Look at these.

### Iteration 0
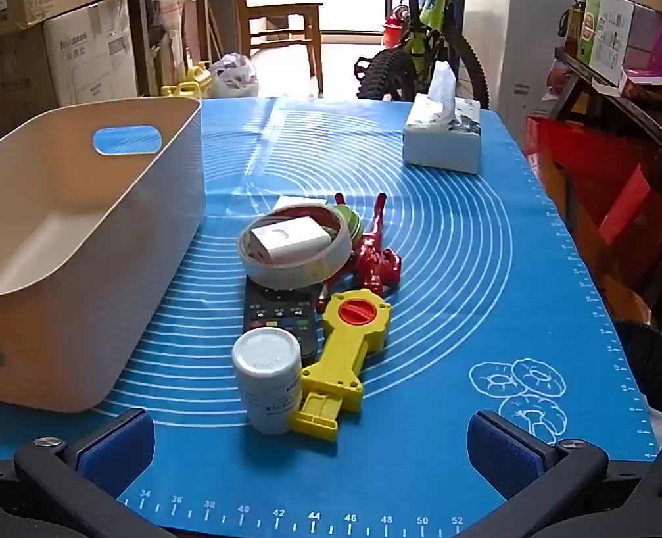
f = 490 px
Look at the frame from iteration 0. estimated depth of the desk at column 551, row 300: 0.38 meters
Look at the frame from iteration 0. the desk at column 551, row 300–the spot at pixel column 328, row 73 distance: 2.39 meters

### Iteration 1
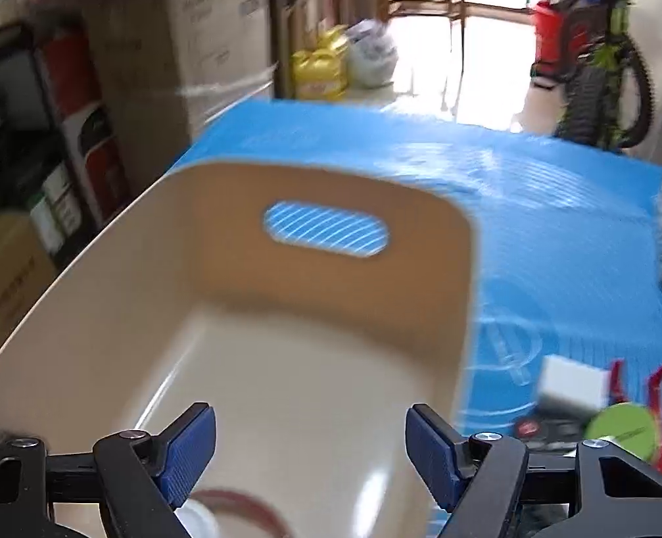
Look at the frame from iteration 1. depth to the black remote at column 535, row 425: 0.28 meters
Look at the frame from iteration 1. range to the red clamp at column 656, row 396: 0.29 meters
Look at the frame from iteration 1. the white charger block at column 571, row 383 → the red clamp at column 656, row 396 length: 0.08 meters
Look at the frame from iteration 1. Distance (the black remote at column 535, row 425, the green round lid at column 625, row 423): 0.06 meters
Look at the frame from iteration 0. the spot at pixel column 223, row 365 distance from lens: 0.33 meters
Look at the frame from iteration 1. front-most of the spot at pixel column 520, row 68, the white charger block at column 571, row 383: the white charger block at column 571, row 383
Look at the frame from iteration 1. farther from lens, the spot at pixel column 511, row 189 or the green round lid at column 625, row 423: the spot at pixel column 511, row 189
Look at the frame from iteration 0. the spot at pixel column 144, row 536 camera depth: 0.06 meters
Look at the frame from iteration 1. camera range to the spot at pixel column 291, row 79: 1.44 meters
